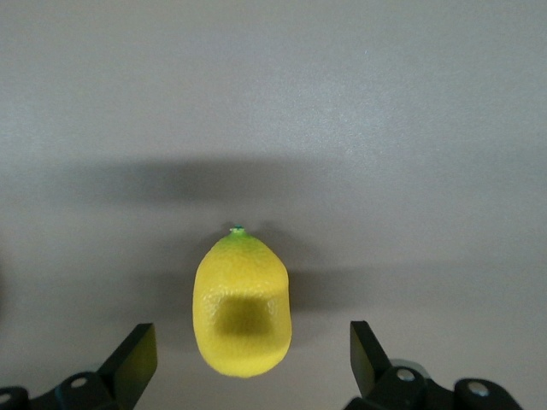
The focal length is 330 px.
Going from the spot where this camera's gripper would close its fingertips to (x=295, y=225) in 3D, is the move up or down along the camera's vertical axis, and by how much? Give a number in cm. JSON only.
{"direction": "up", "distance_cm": 4.6}

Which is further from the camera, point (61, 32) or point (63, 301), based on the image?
point (63, 301)

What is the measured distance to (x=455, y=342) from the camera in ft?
0.79

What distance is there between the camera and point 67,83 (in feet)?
0.70

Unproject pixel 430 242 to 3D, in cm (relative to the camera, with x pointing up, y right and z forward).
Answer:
(-2.5, 10.7, 22.8)

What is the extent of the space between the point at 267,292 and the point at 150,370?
6.8 cm

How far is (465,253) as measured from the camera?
0.750 feet

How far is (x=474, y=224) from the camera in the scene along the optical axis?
22.5 centimetres

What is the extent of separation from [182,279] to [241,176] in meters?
0.09

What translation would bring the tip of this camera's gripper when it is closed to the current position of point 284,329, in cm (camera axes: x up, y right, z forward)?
(-1.0, 1.6, 2.4)

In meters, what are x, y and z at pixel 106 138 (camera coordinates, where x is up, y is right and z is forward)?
(0.045, -0.112, 0.218)

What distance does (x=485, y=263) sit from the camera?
0.23 meters

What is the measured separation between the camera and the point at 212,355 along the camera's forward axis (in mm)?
184

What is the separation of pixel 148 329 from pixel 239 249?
0.230 ft

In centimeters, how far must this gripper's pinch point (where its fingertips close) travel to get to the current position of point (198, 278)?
4.9

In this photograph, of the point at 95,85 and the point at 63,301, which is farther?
the point at 63,301

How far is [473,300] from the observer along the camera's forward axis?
23.5cm

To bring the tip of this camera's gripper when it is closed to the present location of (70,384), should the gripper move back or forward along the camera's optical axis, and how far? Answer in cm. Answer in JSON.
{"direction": "back", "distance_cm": 6.3}

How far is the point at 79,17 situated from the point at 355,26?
173 mm

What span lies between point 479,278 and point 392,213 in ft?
0.26

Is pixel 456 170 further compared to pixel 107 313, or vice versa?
pixel 107 313

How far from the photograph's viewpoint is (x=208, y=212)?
226 millimetres

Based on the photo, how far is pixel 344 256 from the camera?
9.06 inches

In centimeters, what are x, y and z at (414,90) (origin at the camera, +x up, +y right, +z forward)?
(7.5, 8.9, 21.0)

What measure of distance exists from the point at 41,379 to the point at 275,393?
179mm
